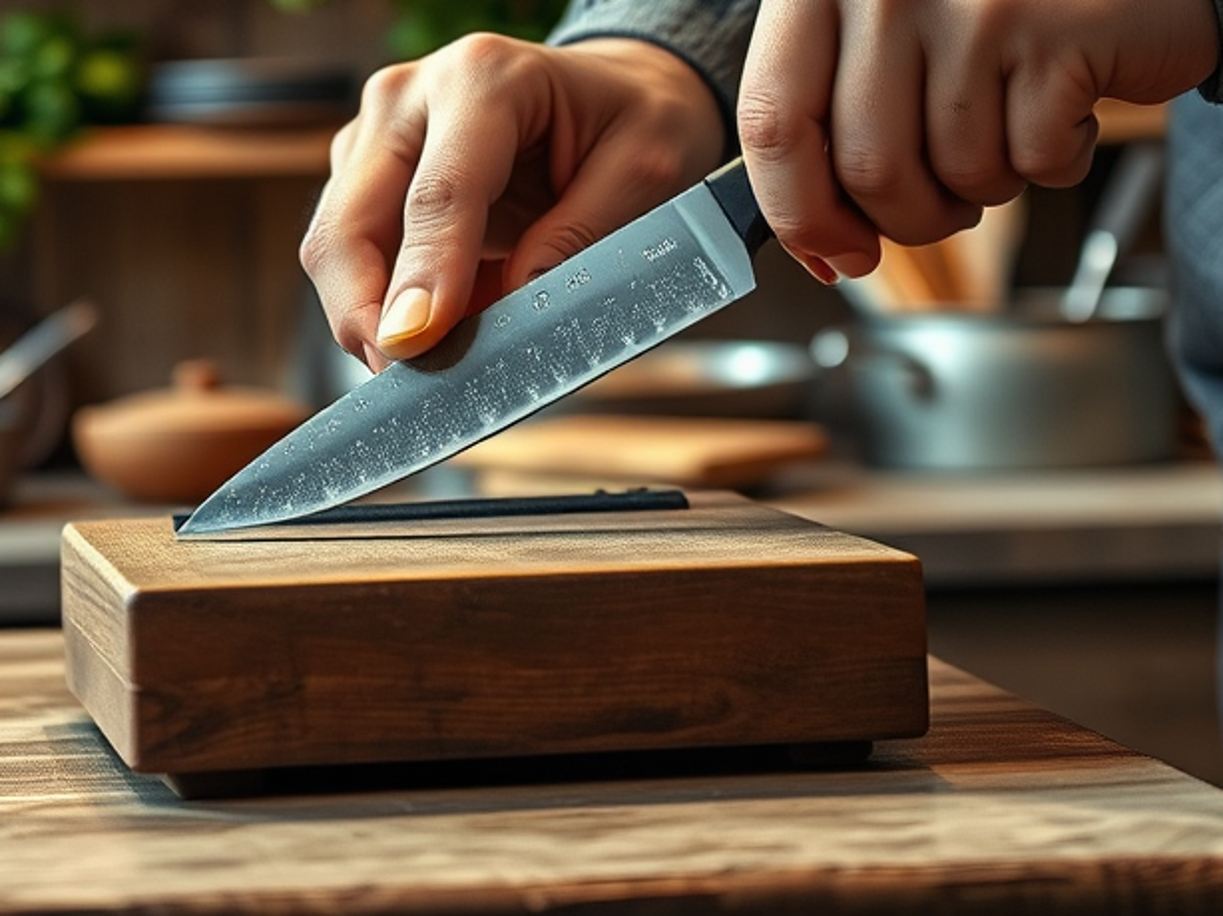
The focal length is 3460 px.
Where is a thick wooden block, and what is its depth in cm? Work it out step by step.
Pixel: (490, 636)
Endpoints: (68, 648), (925, 630)
Apparent size = sqrt((925 - 68)**2 + (648 - 630)**2) = 857 px
Physical size ~ 23.5 cm
Depth = focal length * physical size / apparent size = 3460 * 23.5 / 857 = 94.9 cm
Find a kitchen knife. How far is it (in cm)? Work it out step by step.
Pixel: (510, 357)
Endpoints: (180, 538), (759, 216)
Apparent size = sqrt((759 - 180)**2 + (538 - 216)**2) = 663 px
Physical size ~ 19.5 cm
Depth = focal length * physical size / apparent size = 3460 * 19.5 / 663 = 101.8 cm
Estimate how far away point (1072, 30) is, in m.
0.926
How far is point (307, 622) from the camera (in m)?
0.938
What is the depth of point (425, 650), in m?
0.940
